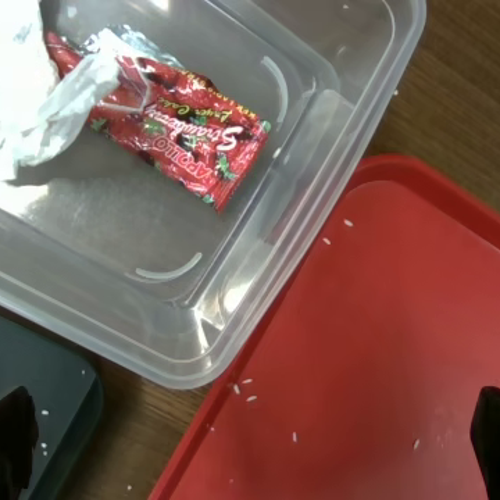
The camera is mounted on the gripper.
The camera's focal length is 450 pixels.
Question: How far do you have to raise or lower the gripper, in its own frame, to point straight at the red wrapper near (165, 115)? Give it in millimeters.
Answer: 32 mm up.

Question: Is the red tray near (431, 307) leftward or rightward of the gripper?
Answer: Right.

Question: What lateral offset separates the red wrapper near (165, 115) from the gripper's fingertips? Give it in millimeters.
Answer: 48 mm to the left.

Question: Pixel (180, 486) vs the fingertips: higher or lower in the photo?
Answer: Lower.

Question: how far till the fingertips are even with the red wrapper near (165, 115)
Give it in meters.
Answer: 0.171 m.

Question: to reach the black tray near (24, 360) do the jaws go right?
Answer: No.

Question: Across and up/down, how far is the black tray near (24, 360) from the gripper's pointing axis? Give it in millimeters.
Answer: 130 mm to the left; 93 mm down.

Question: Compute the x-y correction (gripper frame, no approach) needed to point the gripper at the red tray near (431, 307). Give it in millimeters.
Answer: 113 mm to the right; 90 mm down.

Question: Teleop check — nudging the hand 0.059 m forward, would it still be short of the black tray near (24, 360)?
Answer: Yes.

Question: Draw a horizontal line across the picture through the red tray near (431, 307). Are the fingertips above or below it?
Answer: Below.

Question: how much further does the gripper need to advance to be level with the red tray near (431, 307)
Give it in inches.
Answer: 7.0 in.

